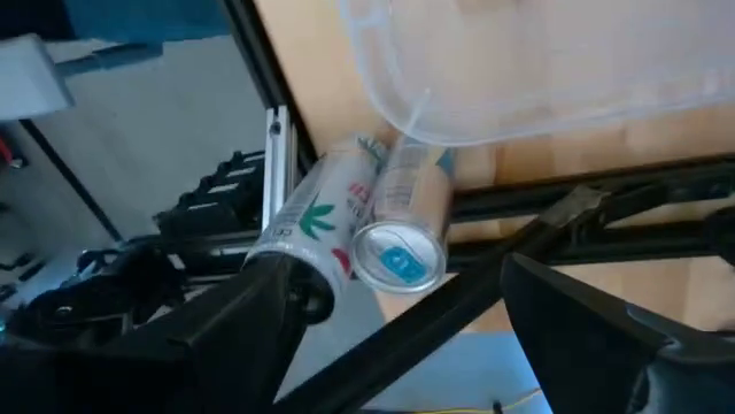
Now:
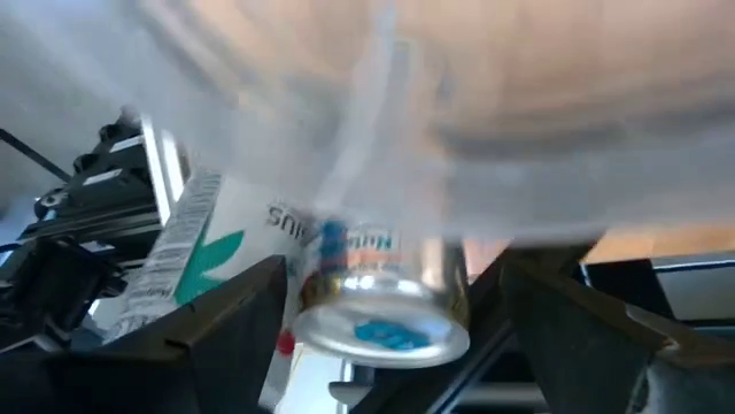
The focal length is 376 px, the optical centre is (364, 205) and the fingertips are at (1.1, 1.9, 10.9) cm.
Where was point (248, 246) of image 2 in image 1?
[335, 215]
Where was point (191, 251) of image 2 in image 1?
[304, 210]
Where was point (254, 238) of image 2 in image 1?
[338, 212]
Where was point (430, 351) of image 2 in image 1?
[424, 280]
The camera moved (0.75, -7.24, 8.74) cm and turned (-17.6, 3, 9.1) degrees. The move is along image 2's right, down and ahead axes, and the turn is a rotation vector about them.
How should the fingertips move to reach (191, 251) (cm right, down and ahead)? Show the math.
Match in image 1: (304, 210)
Lens distortion: small
Corrected for the turn = (304, 210) rotated by (17.6, -3, -9.1) degrees = (273, 103)
Disparity in y = 103 - 251 = -148 px
Pixels from centre = 103 - 205 = -102 px
Depth = (focal length * move down - pixels from centre * move ahead) / disparity = (376 * (-7.24) - (-102) * 8.74) / (-148) = (-2722.24 - (-891.48)) / (-148) = -1830.76 / (-148) = 12.4 cm
Right of the camera = (x - centre x) * depth / focal length = (191 - 364) * 12.4 / 376 = -5.7 cm
Down from the camera = (y - centre y) * depth / focal length = (251 - 205) * 12.4 / 376 = 1.5 cm
From the fingertips = (right, down, depth) - fingertips = (-5.7, 1.5, 12.4) - (1.1, 1.9, 10.9) = (-6.8, -0.4, 1.5) cm
Between the fingers? no
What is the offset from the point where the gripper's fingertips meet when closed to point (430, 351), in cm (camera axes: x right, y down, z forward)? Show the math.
Match in image 1: (424, 280)
Lens distortion: small
Corrected for the turn = (424, 280) rotated by (17.6, -3, -9.1) degrees = (405, 155)
Disparity in y = 155 - 351 = -196 px
Pixels from centre = 155 - 205 = -50 px
Depth = (focal length * move down - pixels from centre * move ahead) / disparity = (376 * (-7.24) - (-50) * 8.74) / (-196) = (-2722.24 - (-437)) / (-196) = -2285.24 / (-196) = 11.7 cm
Right of the camera = (x - centre x) * depth / focal length = (430 - 364) * 11.7 / 376 = 2.1 cm
Down from the camera = (y - centre y) * depth / focal length = (351 - 205) * 11.7 / 376 = 4.5 cm
From the fingertips = (right, down, depth) - fingertips = (2.1, 4.5, 11.7) - (1.1, 1.9, 10.9) = (1.0, 2.6, 0.8) cm
Between the fingers? no
